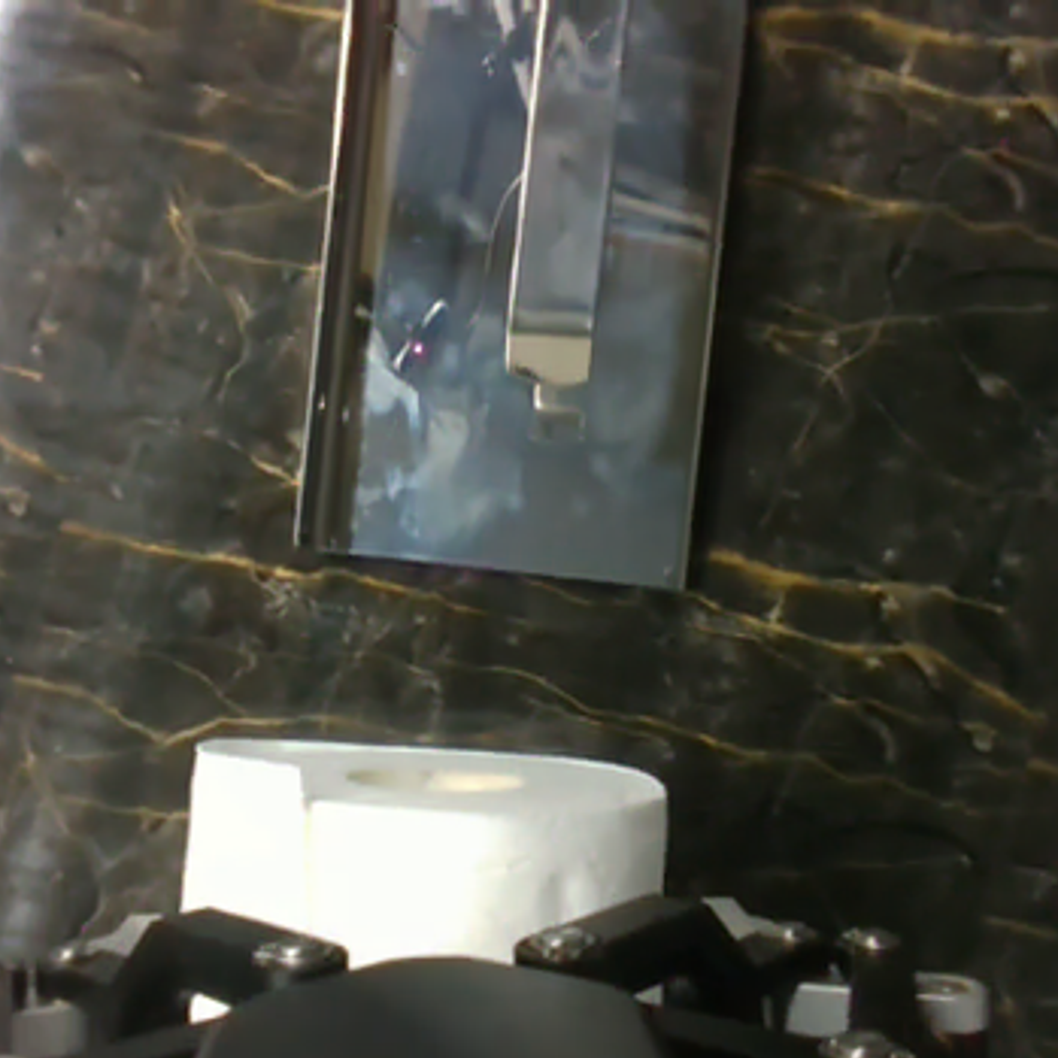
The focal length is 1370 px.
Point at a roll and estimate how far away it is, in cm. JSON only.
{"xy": [416, 850], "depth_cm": 25.4}
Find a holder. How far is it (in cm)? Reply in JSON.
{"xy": [522, 289], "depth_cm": 28.2}
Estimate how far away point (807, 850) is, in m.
0.35
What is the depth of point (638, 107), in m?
0.35
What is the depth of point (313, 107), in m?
0.36
